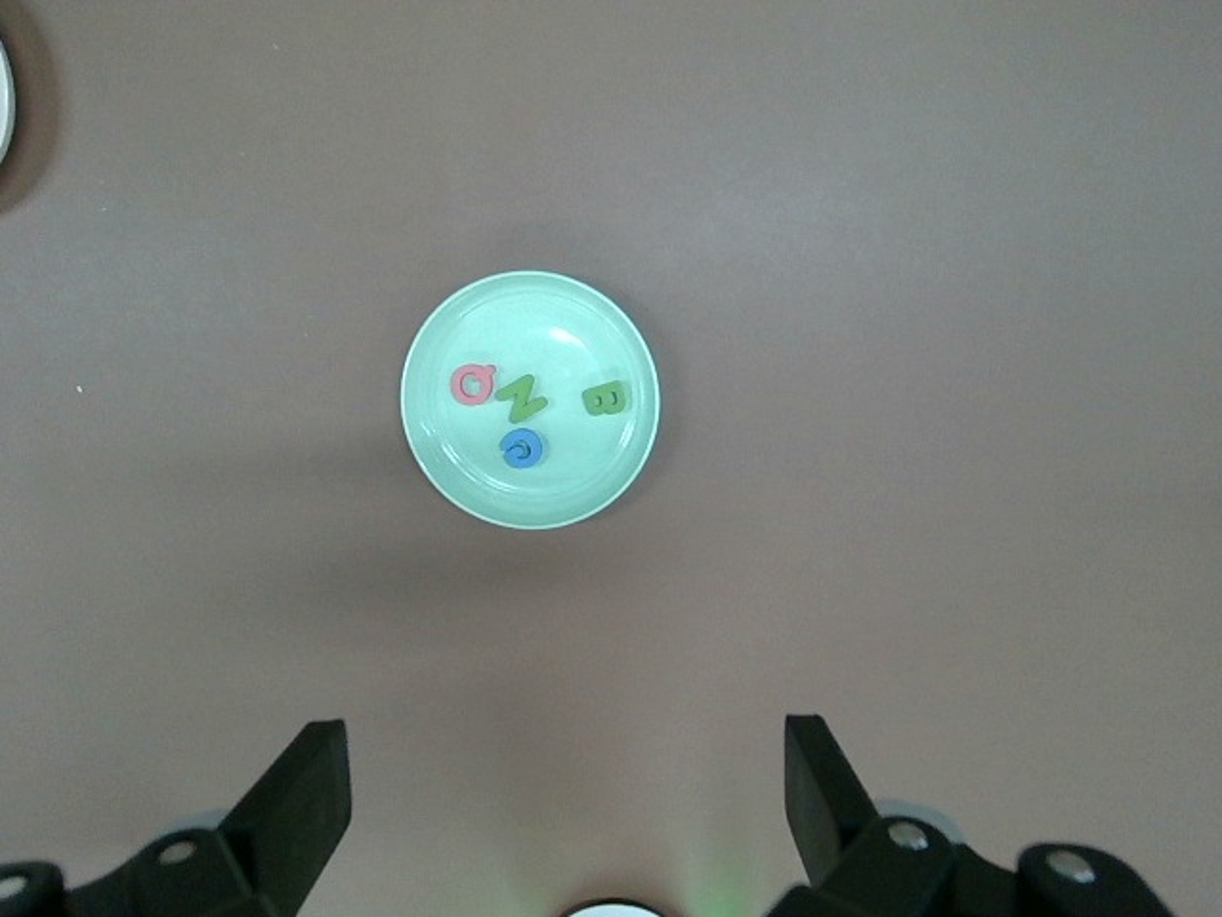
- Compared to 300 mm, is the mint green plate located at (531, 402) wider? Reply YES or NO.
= NO
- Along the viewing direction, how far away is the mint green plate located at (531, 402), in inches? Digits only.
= 23.0
